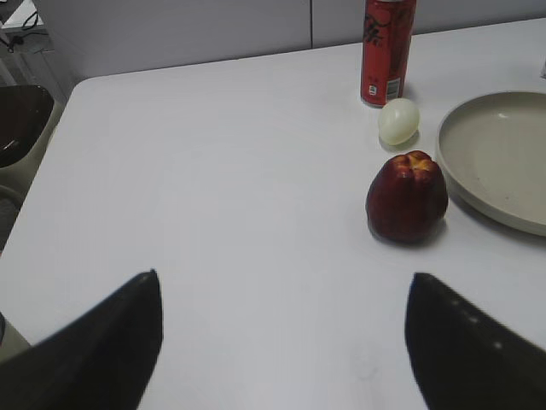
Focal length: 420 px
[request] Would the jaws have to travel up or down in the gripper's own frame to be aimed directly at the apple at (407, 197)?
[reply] Down.
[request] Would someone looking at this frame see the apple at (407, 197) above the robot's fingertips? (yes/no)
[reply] Yes.
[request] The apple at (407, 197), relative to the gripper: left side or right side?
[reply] Right.
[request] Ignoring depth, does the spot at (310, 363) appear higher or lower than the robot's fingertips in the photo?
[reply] Lower.
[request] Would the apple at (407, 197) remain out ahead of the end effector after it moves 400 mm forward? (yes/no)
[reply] No.
